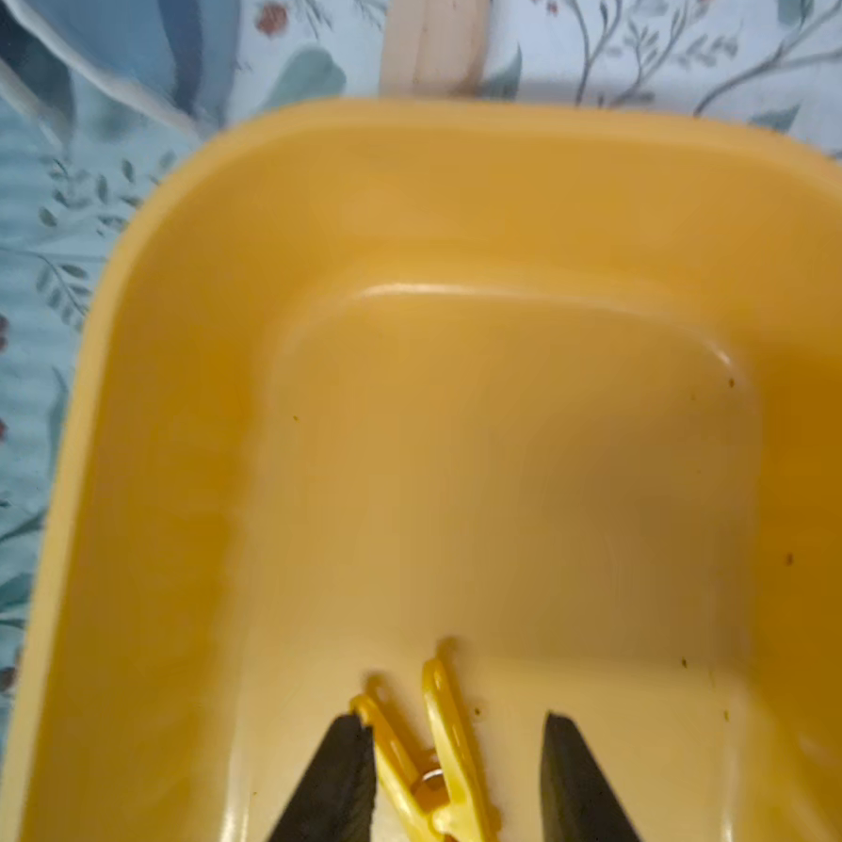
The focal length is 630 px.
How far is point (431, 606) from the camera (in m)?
0.17
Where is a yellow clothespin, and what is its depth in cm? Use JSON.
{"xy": [437, 794], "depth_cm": 16.0}
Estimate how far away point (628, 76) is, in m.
0.19
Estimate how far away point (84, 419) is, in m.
0.12
